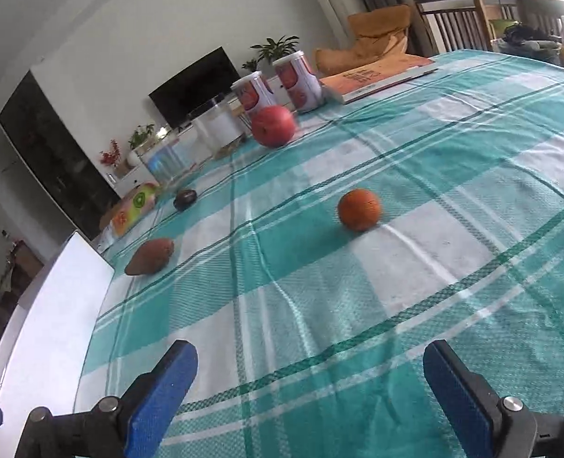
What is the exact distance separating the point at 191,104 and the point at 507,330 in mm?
3017

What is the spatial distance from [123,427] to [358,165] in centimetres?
28.2

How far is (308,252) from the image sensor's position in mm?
220

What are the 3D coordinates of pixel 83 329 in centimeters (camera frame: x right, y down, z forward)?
(-27.6, 12.5, 30.7)

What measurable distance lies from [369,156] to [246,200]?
151 millimetres

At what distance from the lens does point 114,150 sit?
2.703 m

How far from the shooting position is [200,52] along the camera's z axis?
2.385 metres

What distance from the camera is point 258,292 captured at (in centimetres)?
21.2

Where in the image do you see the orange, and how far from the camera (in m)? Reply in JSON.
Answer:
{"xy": [359, 209], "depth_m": 0.198}

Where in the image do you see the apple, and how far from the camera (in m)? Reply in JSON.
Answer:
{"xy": [273, 125], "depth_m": 0.410}

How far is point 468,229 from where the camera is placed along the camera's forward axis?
0.160m

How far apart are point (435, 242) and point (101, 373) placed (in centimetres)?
34.3

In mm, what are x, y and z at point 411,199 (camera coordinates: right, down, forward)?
(99, -24, 207)

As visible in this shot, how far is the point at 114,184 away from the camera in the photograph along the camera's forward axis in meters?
2.781

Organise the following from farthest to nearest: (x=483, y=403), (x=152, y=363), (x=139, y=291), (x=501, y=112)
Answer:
1. (x=139, y=291)
2. (x=501, y=112)
3. (x=152, y=363)
4. (x=483, y=403)

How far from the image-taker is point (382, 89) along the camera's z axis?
43.9 centimetres

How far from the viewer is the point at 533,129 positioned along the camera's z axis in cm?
19.2

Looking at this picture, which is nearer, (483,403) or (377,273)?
(483,403)

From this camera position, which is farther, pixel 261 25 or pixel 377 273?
pixel 261 25
